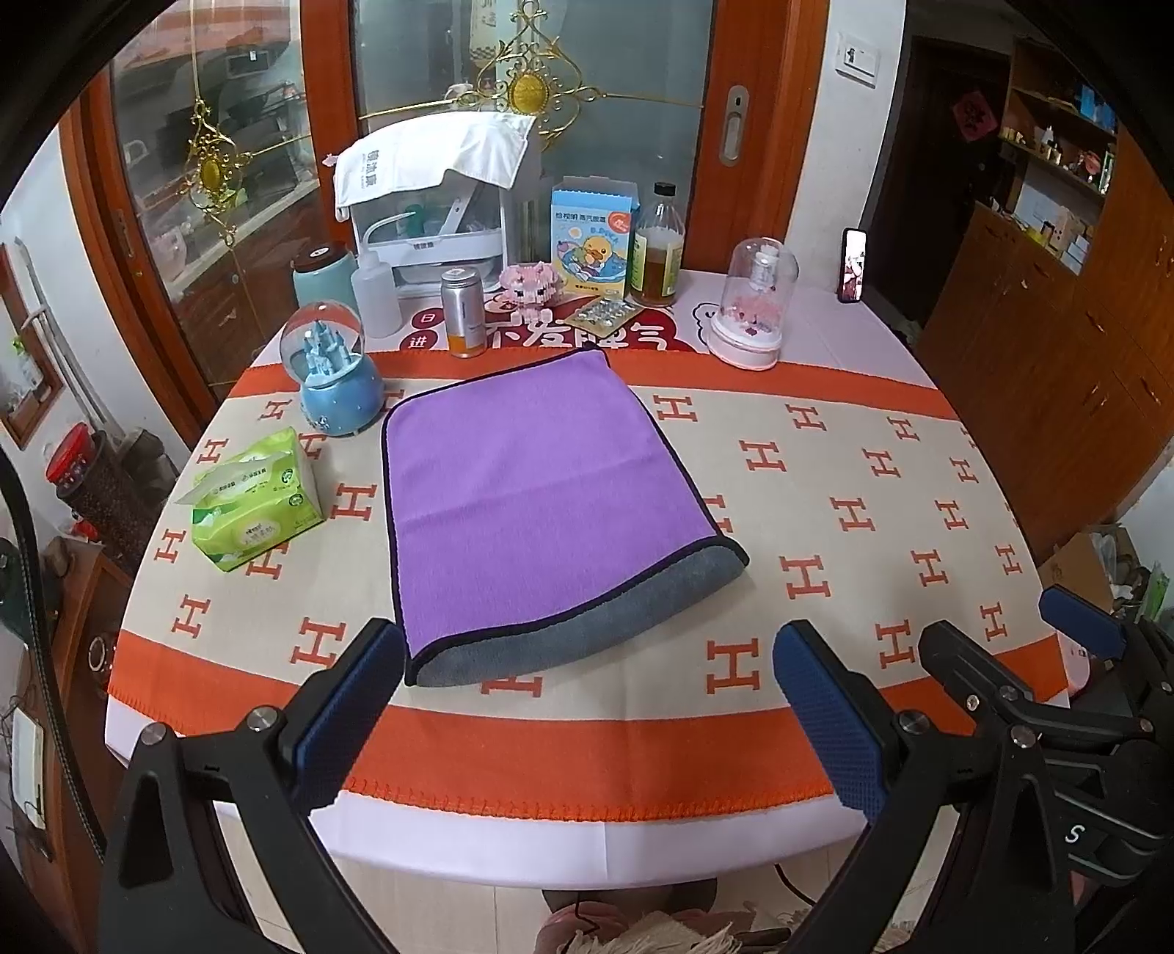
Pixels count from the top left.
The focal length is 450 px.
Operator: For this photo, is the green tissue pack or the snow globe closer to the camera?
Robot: the green tissue pack
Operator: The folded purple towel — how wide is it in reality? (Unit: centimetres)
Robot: ~29.4 cm
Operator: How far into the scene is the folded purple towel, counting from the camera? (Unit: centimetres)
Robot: ~42.5 cm
